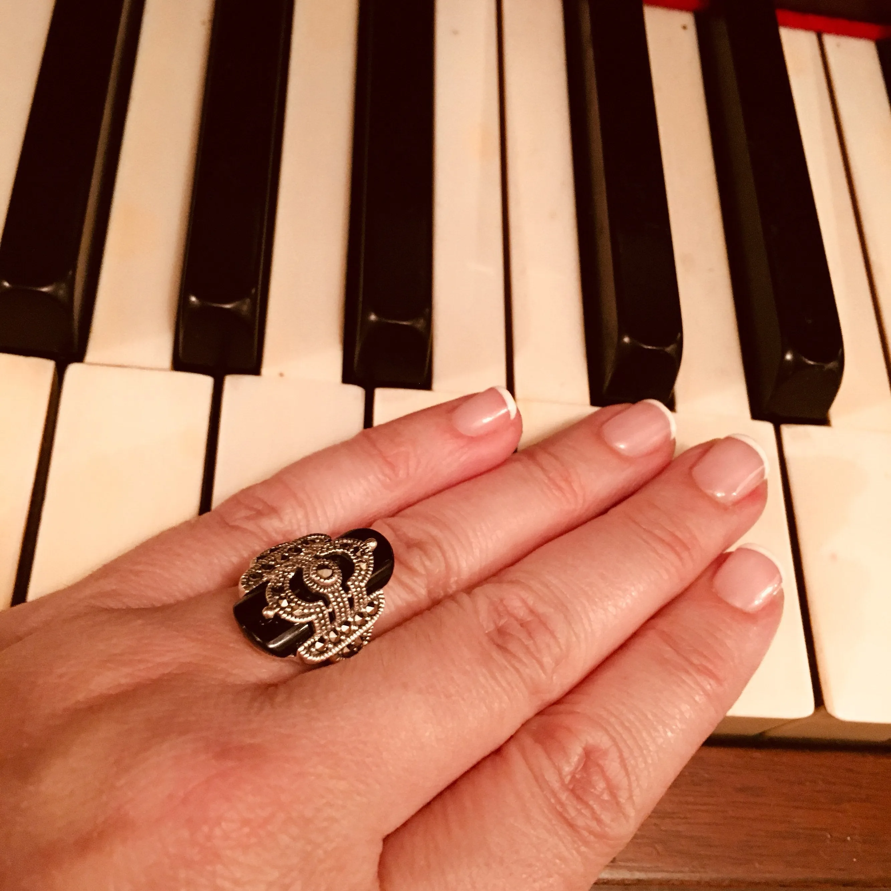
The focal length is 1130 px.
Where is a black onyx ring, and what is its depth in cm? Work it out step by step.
Pixel: (316, 595)
Edge pixels: (241, 629), (391, 559)
Apparent size = sqrt((391 - 241)^2 + (629 - 559)^2) = 166 px
Real size ≈ 2.1 cm
Distance = focal length * real size / apparent size = 1130 * 2.1 / 166 = 14.3 cm
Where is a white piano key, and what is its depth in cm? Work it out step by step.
Pixel: (693, 220)
Edge pixels: (668, 10), (718, 412)
Apparent size = sqrt((718 - 668)^2 + (412 - 10)^2) = 405 px
Real size ≈ 6.4 cm
Distance = focal length * real size / apparent size = 1130 * 6.4 / 405 = 17.9 cm
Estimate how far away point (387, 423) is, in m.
0.161
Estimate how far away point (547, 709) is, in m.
0.148
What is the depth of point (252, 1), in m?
0.175
